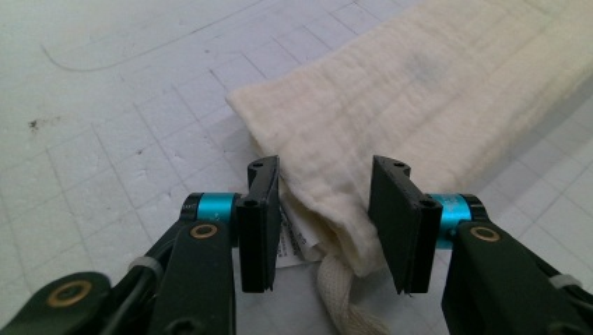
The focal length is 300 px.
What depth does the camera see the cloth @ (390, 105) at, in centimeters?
Roughly 12.7cm.
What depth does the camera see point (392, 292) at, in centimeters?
Roughly 10.2cm.
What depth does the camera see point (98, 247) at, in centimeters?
Roughly 10.7cm.
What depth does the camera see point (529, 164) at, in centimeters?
Roughly 12.9cm.
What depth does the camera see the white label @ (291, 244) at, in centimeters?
Roughly 9.6cm.
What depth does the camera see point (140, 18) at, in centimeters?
Roughly 17.1cm.
